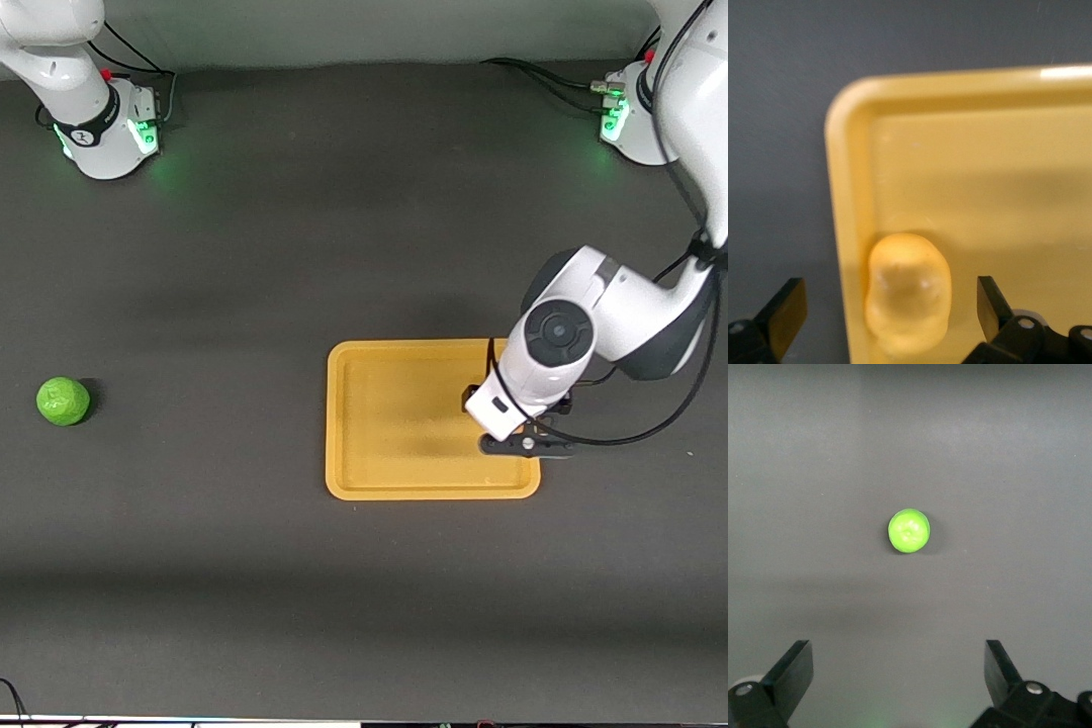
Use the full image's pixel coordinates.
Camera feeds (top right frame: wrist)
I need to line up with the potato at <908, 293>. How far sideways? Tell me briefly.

0.009 metres right or so.

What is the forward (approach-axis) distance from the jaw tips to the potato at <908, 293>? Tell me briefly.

Still 0.034 metres.

